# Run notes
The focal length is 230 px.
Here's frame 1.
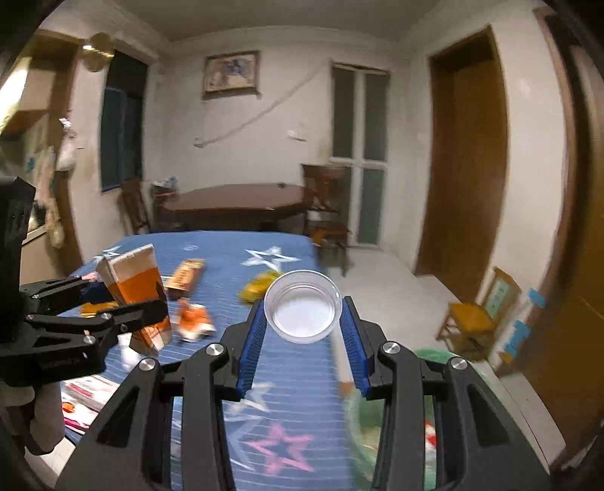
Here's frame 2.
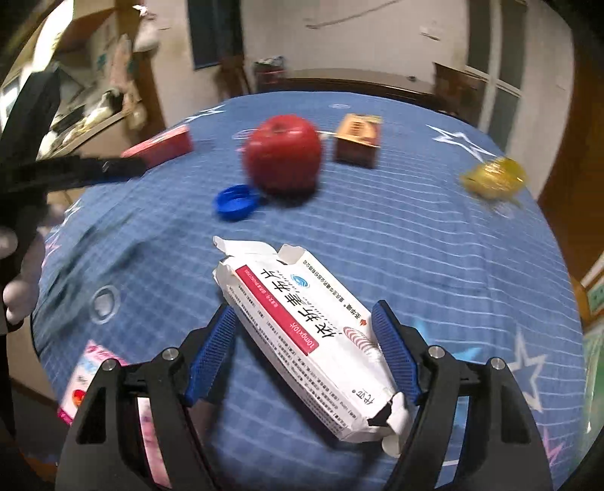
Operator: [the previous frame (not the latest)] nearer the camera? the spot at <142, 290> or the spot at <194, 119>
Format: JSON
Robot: {"value": "spot at <142, 290>"}
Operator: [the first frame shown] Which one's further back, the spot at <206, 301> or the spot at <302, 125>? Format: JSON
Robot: {"value": "spot at <302, 125>"}
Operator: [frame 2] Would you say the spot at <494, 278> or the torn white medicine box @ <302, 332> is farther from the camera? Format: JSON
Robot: {"value": "spot at <494, 278>"}
